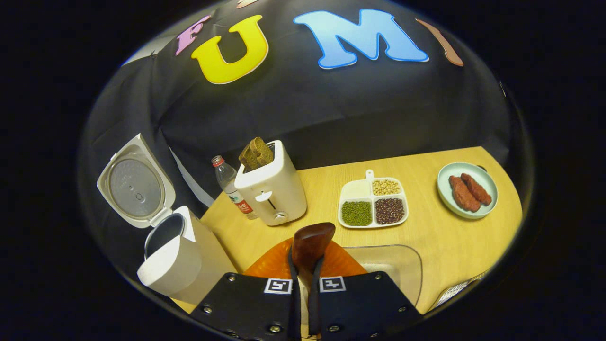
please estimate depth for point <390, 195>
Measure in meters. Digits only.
0.309
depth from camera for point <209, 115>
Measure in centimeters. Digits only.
48.7
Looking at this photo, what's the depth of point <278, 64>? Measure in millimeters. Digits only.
351
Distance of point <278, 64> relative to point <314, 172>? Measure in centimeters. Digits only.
43.0
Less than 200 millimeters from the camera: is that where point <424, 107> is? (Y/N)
N
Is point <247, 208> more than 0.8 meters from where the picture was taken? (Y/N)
N
